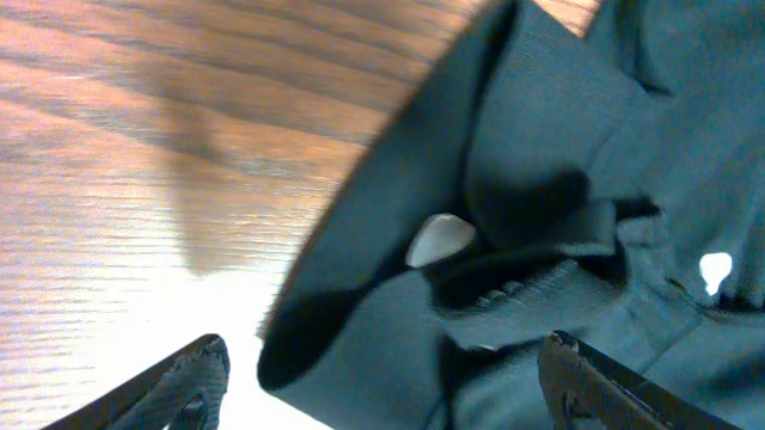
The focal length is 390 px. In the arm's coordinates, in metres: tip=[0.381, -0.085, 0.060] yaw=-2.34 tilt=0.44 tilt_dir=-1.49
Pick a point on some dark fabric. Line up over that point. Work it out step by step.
Dark fabric: at (582, 142)
Where the gripper would land: (333, 276)
Error right in the picture ≈ 0.118 m
Error up in the picture ≈ 0.057 m
Picture right, in the arm's axes = (cos(yaw), sin(yaw)) = (cos(-2.34), sin(-2.34)) = (-0.696, -0.718)
Picture up, in the arm's axes = (-sin(yaw), cos(yaw)) = (0.718, -0.696)
Move = error right × picture right + error up × picture up = 0.118 × (-0.696, -0.718) + 0.057 × (0.718, -0.696) = (-0.041, -0.124) m
Goal = tip + move = (0.381, -0.085) + (-0.041, -0.124) = (0.340, -0.209) m
Length of the move = √((-0.041)² + (-0.124)²) = 0.131 m
Lined up to begin with (within 0.02 m)? 0.131 ≥ 0.02, so no
